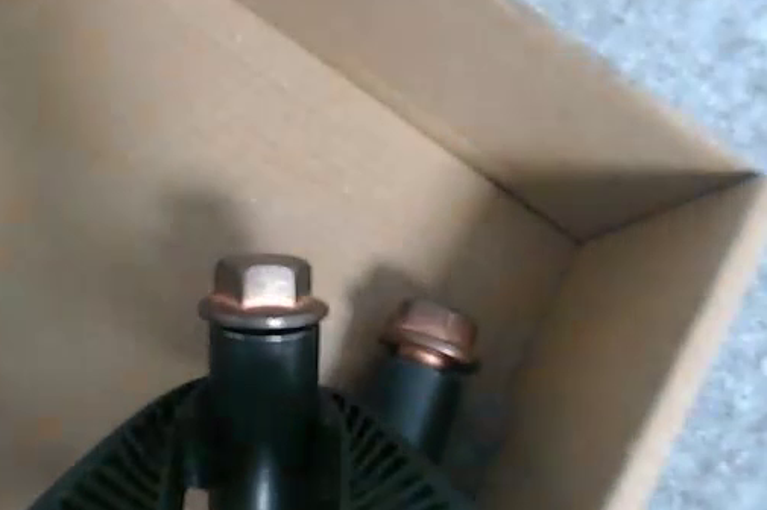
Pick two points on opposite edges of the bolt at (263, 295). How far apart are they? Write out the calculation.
True size ≈ 1.3 cm
Endpoints: (263, 254), (263, 330)
Size in pixels = 330 - 254 = 76 px
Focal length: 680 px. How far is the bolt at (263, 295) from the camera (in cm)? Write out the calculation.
Depth = focal length × true size / size in pixels = 680 × 1.3 / 76 = 11.6 cm
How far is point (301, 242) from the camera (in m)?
0.16
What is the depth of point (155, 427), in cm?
11.1
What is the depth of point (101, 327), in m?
0.15
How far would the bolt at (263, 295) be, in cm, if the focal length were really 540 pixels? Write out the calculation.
Depth = focal length × true size / size in pixels = 540 × 1.3 / 76 = 9.2 cm
